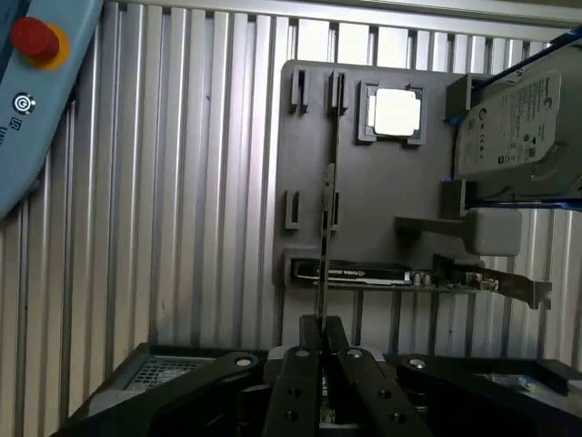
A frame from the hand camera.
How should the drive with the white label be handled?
Hold it by its sides and avoid knocking or dropping it.

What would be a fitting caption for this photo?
A robot gripper hovers over a grey fixture holding computer parts on a ribbed metal surface.

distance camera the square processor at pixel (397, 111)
around 12.8in

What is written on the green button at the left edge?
The big button there is red, not green.

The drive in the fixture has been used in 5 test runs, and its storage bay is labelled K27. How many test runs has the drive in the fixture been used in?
5 test runs

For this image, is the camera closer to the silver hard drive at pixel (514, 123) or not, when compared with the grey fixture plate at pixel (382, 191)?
yes

